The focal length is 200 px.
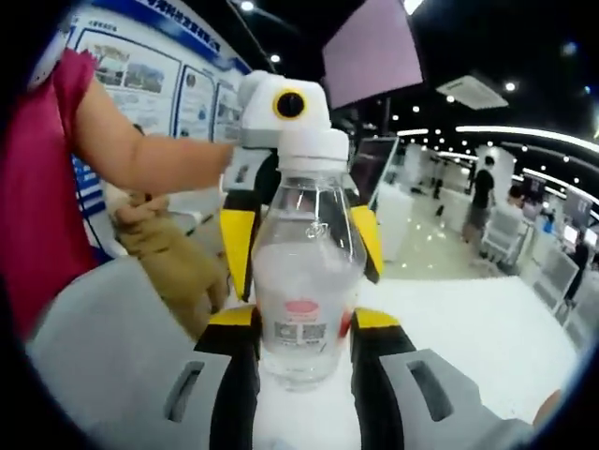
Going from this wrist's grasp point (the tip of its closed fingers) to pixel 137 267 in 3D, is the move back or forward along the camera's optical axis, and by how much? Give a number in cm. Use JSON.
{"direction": "forward", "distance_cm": 7.4}

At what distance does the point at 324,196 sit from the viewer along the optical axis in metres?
0.075

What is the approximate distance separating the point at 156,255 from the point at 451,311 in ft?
3.841

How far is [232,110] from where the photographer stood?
2.552 metres

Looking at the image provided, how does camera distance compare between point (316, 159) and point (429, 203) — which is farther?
point (429, 203)

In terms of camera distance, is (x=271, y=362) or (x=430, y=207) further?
(x=430, y=207)

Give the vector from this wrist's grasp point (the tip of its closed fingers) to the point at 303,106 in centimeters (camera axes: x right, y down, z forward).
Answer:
(-1.1, -14.4, 0.7)

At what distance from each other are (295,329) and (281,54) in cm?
370.7

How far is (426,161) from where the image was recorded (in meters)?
4.310

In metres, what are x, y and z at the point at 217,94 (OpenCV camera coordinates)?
(-1.096, -1.633, 1.997)

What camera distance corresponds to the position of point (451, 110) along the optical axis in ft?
9.911

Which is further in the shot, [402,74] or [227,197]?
[402,74]

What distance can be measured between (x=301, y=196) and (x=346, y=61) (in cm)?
77.1

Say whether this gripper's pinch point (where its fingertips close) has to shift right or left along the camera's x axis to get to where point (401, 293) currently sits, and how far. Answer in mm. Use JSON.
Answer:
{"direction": "right", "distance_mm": 243}

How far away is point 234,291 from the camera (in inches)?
16.18

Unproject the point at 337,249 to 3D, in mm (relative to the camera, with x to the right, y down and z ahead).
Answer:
(13, 10, 74)

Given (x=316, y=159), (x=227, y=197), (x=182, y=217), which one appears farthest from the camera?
(x=182, y=217)

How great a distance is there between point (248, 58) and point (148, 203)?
3.066 metres

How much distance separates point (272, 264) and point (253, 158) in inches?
4.06

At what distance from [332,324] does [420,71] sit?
1.611ft

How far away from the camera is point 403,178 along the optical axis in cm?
472.6

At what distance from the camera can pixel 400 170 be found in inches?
185.84

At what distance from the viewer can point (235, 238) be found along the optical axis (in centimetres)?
9.9

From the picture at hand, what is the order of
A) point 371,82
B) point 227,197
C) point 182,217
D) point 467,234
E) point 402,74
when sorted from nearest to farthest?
point 227,197, point 402,74, point 371,82, point 182,217, point 467,234

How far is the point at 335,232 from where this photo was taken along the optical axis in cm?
7.5

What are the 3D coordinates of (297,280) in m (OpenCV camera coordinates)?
(-0.002, 0.022, 0.072)

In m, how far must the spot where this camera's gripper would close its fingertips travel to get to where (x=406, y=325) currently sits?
0.350
